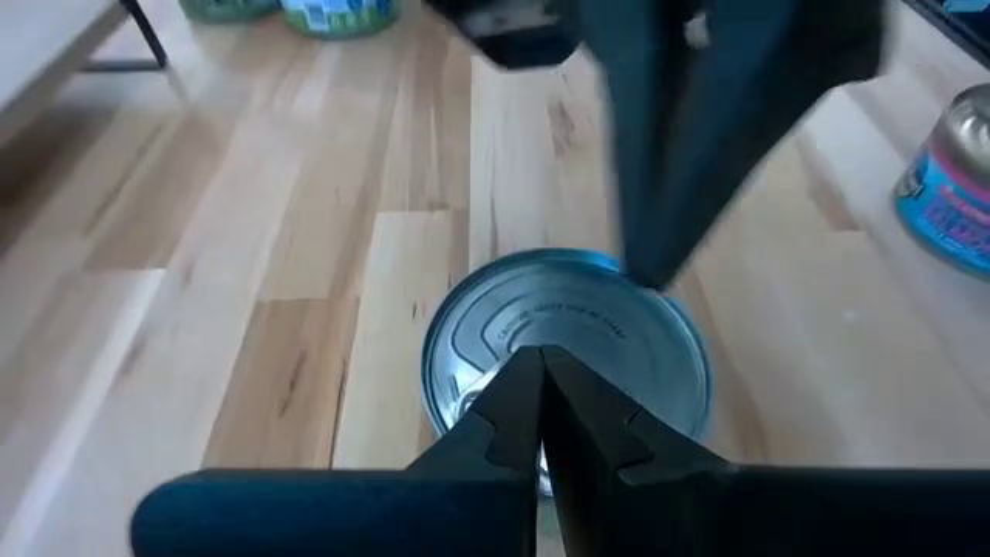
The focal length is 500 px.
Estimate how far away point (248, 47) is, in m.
0.34
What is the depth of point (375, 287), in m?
0.21
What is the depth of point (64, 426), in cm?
17.1
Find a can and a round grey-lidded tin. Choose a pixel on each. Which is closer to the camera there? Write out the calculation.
Can: at (944, 186), depth ≈ 20.0 cm
Round grey-lidded tin: at (548, 296), depth ≈ 14.6 cm
Compare the depths: 14.6 < 20.0
Closer: round grey-lidded tin
